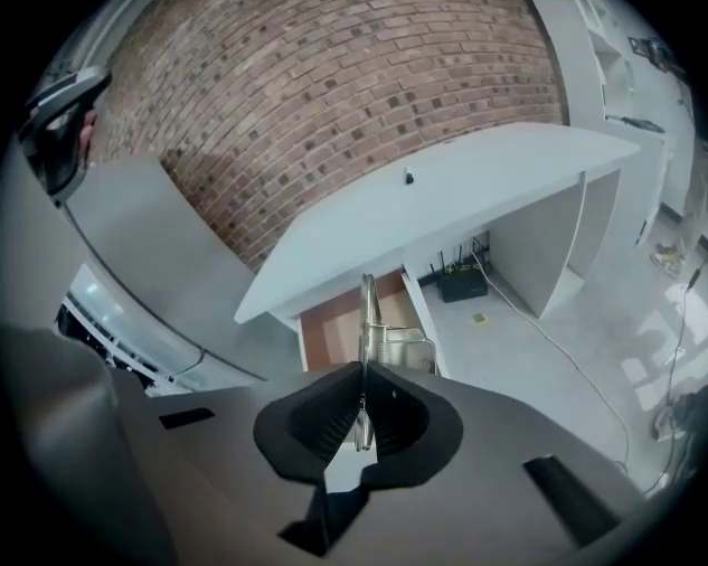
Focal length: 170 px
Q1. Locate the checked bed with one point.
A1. I'd need a view that shows the checked bed, and this one doesn't.

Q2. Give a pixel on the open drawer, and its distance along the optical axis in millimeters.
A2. (330, 336), 469 mm

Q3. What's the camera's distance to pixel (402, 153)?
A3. Maybe 587 mm.

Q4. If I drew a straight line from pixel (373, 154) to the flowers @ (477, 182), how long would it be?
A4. I don't see any flowers in this image.

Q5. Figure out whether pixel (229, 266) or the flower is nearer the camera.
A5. I can't answer that: there isn't a flower in the photo.

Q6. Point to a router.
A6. (459, 285)

